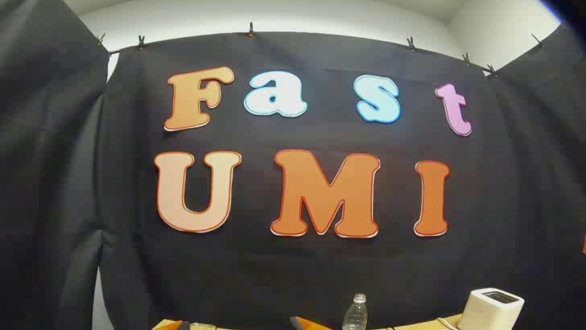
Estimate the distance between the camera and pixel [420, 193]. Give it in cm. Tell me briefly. 83 centimetres, roughly.
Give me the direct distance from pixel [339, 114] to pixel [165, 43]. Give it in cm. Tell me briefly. About 91 centimetres, straight-line.
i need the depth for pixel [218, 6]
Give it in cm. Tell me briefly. 112 centimetres, roughly.
